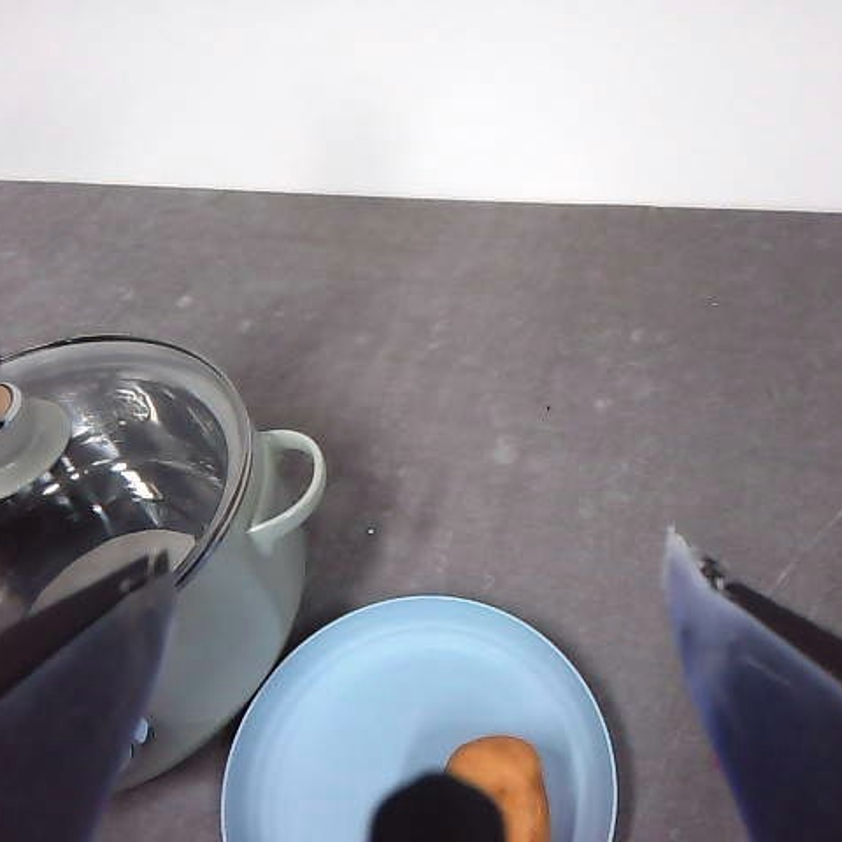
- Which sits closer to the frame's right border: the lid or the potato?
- the potato
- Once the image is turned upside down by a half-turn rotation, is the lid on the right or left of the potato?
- right
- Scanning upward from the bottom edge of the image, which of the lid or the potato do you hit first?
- the potato
